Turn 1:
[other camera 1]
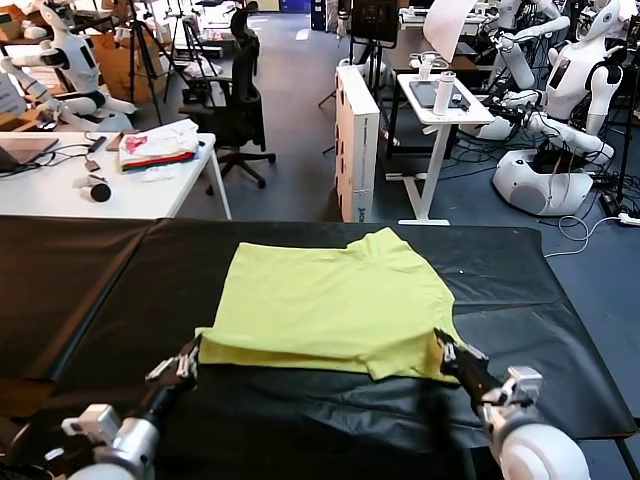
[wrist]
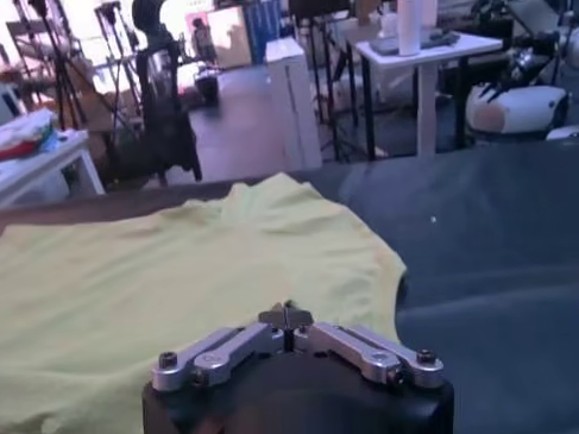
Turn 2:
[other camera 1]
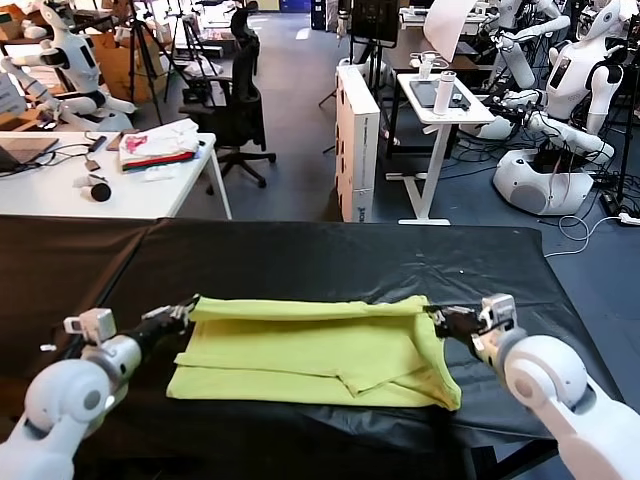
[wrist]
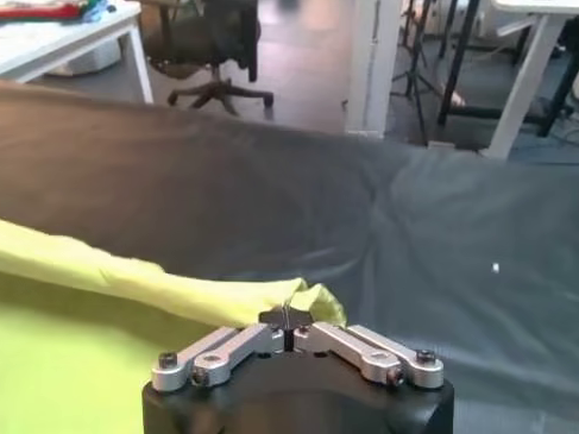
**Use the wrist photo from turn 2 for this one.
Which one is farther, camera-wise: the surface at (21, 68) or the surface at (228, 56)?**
the surface at (228, 56)

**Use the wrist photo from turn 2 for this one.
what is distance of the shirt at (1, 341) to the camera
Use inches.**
10.9 inches

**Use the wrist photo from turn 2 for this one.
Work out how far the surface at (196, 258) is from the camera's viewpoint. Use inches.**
14.3 inches

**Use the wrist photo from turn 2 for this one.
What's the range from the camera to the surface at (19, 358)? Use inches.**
10.6 inches

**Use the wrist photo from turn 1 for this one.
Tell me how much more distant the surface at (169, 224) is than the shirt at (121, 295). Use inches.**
4.9 inches

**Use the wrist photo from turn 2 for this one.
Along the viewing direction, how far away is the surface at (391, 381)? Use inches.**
6.0 inches

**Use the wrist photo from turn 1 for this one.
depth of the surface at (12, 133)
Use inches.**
40.4 inches

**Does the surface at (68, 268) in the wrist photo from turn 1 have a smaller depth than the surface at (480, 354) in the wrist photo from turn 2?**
no

